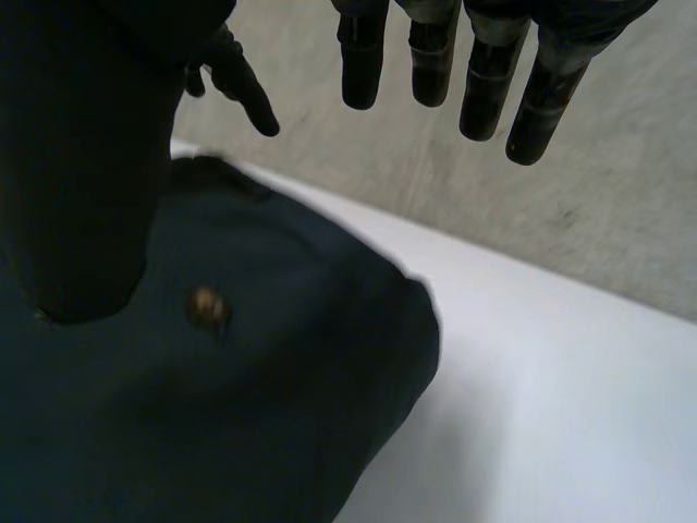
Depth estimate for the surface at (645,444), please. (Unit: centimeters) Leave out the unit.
27.4
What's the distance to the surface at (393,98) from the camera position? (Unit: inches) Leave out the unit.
24.3
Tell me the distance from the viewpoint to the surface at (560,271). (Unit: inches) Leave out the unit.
22.2
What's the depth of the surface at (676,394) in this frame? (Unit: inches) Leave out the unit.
13.4
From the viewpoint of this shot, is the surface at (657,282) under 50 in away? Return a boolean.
true
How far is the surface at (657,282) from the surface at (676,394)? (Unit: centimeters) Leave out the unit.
22.0
